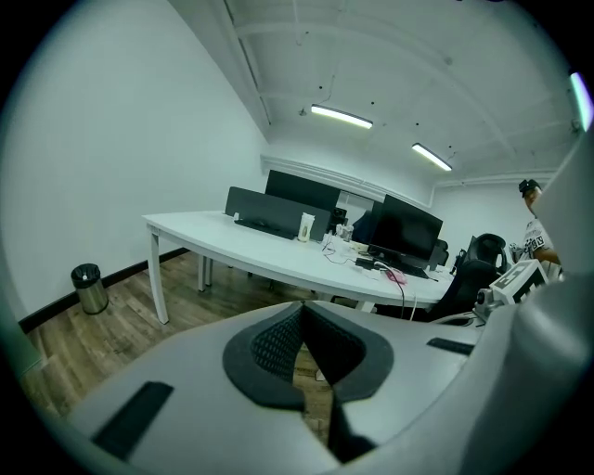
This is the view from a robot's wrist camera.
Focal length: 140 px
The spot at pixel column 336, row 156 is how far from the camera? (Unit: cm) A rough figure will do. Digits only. 341
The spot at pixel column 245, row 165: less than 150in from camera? yes
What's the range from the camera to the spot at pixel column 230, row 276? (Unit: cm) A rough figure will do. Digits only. 157
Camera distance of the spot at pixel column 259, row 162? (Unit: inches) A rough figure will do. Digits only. 130
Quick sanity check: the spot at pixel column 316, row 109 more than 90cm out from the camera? yes
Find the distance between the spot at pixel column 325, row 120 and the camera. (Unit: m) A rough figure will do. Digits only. 2.93
